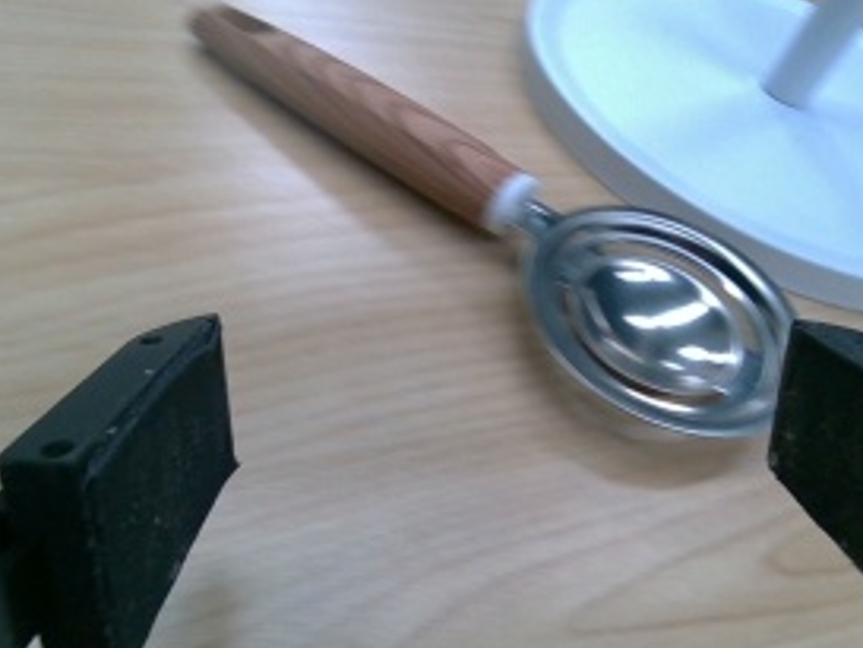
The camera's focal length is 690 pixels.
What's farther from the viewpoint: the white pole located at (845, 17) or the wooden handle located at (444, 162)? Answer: the white pole
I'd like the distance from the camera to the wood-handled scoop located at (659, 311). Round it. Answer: around 17 cm
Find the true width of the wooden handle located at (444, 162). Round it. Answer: around 2 cm
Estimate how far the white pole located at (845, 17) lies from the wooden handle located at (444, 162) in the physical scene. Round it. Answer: around 16 cm
